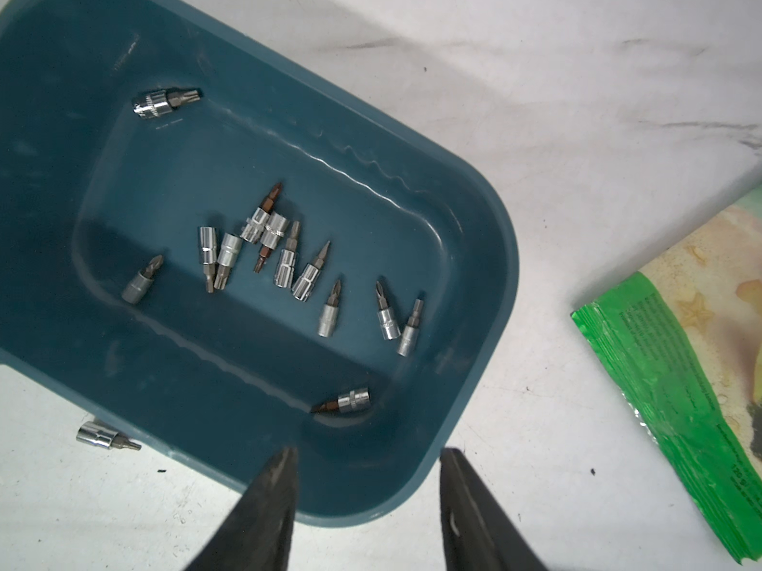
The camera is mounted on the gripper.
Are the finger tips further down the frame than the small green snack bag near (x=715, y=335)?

yes

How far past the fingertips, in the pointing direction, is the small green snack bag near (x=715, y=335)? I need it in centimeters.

9.1

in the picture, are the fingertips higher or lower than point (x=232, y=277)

lower

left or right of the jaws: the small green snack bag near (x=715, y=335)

right

